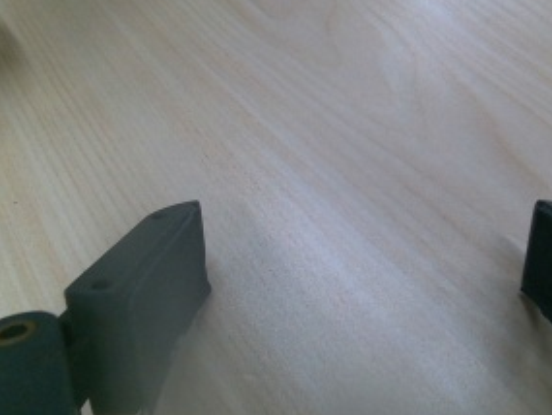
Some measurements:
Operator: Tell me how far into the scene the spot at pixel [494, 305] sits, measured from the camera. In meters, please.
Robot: about 0.096 m
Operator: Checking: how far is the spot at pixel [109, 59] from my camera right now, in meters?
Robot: about 0.151 m
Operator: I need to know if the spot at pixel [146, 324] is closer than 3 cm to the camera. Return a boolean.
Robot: false
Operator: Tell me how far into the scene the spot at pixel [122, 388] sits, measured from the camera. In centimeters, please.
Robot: about 6.8 cm
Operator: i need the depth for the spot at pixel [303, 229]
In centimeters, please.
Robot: about 11.2 cm
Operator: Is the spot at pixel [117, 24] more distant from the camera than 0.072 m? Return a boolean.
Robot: true
